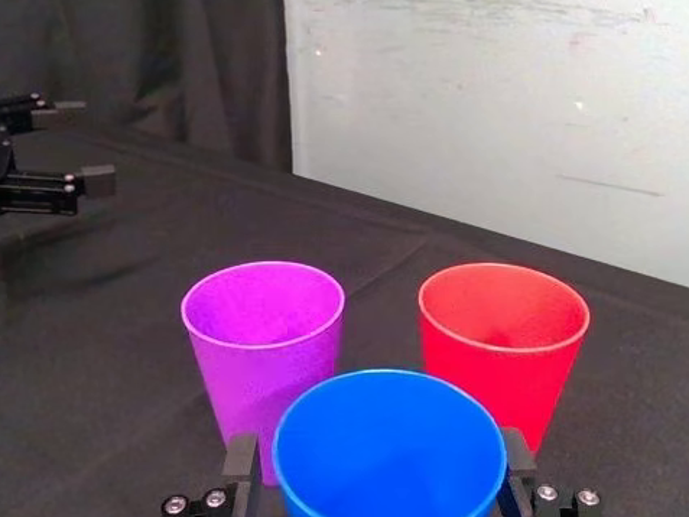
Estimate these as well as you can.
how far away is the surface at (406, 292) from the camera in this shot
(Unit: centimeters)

38.6 centimeters.

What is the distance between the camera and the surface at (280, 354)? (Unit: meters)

0.199 meters.

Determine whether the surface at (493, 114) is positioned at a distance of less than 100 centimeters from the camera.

Yes.

